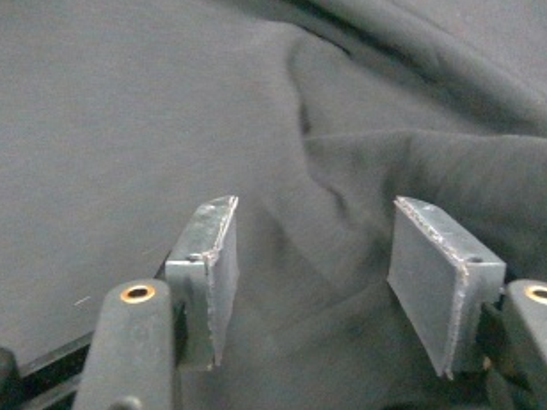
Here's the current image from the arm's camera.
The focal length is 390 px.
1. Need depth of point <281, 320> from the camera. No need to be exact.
around 0.12 meters
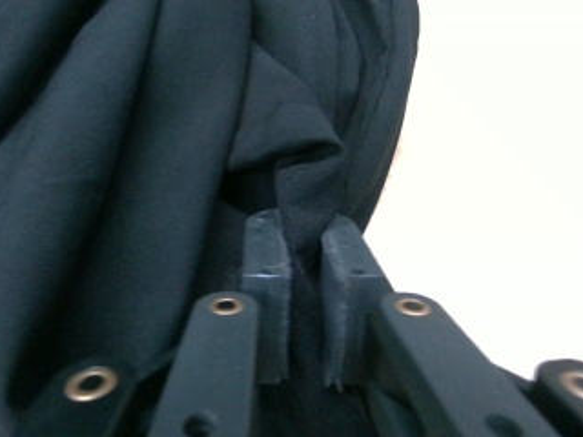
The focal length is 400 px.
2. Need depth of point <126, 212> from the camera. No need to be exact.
around 0.10 meters
